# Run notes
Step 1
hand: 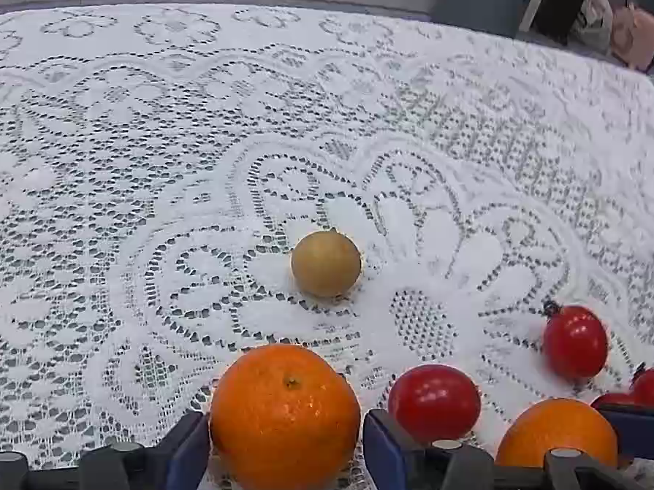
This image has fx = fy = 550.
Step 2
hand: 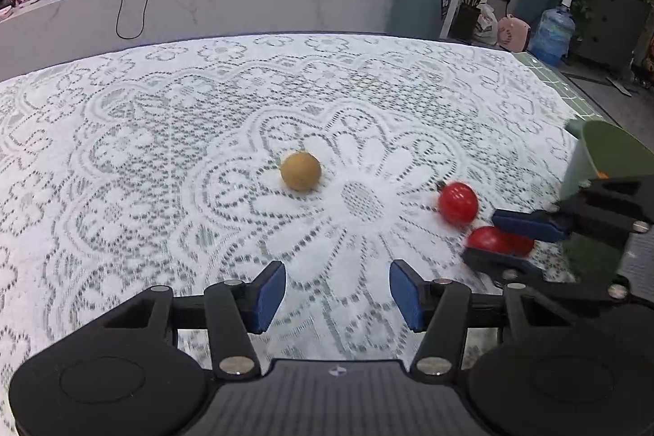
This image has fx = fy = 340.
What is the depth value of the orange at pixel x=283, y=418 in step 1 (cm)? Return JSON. {"value_cm": 13.8}
